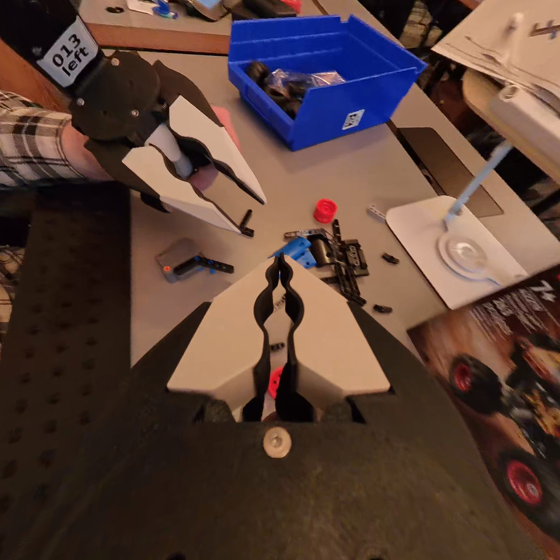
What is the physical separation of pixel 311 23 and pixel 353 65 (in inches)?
4.89

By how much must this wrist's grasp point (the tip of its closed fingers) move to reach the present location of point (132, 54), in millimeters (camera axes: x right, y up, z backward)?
(-113, 157, -27)

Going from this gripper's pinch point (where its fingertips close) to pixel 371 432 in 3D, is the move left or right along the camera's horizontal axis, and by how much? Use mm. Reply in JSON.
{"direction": "right", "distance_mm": 19}

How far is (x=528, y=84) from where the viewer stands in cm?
21.8

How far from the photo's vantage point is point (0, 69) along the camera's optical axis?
432mm

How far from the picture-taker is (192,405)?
0.060m

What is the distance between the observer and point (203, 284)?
11.14 inches

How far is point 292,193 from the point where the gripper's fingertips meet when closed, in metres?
0.254

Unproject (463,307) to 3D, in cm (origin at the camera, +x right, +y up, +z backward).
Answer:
(17.0, -2.5, -21.7)

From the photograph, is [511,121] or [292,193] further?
[292,193]

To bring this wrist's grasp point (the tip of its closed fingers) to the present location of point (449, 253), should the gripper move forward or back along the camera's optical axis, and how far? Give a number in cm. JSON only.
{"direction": "forward", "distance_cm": 19.6}

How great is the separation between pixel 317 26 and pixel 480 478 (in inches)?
26.80

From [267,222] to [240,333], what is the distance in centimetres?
27.9

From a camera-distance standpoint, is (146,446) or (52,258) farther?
(52,258)

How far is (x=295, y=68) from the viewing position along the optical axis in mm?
496

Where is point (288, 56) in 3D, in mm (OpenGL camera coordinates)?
(17, 446, -470)

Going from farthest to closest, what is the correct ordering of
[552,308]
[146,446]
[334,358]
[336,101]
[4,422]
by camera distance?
[336,101], [4,422], [552,308], [334,358], [146,446]

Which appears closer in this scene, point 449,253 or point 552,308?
point 552,308

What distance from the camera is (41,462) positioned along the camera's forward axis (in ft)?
0.583

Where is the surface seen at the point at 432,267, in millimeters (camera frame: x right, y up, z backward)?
(221, 18, -341)

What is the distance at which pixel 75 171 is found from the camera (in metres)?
0.262

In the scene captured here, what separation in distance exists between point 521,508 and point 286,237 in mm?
354

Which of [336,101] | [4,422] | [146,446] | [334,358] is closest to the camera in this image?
[146,446]

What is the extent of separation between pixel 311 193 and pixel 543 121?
250 millimetres

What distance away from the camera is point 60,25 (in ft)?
0.462

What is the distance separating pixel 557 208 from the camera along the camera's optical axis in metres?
1.683

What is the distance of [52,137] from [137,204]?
9.9cm
